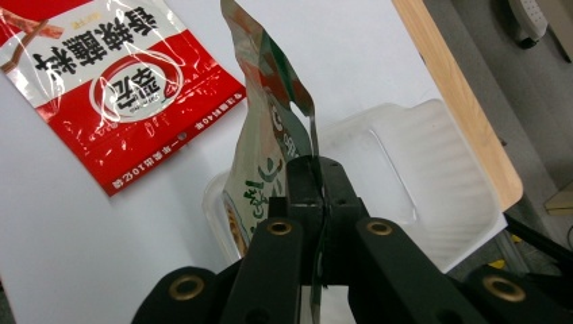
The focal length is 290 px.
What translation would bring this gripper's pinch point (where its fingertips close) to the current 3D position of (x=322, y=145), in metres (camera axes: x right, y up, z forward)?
(0.031, 0.025, 0.212)

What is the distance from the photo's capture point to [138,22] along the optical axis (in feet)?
0.926

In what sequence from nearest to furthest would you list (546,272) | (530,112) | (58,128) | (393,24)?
(58,128), (393,24), (546,272), (530,112)

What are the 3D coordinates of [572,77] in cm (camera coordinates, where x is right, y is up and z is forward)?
(152.2, 44.7, 155.4)

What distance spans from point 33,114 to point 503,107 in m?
1.658

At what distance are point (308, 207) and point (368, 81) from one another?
0.321 meters

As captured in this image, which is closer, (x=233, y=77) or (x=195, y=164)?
(x=195, y=164)

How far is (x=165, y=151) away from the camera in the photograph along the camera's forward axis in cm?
26.1

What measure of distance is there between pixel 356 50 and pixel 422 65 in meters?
0.102

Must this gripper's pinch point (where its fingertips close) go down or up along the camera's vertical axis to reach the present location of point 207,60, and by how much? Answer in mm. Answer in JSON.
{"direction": "up", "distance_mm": 111}

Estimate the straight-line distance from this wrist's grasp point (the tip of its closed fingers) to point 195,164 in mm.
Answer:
189

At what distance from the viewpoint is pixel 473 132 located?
0.429m

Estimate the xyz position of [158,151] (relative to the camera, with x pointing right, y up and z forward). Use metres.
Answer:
(-0.113, 0.009, 0.261)

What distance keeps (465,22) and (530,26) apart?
316mm

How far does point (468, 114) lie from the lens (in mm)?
434

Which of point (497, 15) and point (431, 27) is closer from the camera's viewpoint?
point (431, 27)

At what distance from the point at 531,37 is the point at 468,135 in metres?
1.510

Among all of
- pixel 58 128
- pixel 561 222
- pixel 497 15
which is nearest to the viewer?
pixel 58 128

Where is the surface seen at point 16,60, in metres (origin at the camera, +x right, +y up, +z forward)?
(-0.225, 0.085, 0.245)

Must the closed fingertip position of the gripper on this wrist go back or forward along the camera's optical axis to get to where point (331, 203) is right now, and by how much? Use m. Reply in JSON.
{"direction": "back", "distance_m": 0.033}

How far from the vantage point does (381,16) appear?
398mm

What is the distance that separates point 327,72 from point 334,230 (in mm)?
300

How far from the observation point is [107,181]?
0.244 metres

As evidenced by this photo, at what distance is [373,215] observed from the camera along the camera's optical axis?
0.321 meters

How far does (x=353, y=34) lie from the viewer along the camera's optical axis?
37.5 cm

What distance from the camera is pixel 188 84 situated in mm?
289

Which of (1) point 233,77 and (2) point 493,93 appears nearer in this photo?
(1) point 233,77
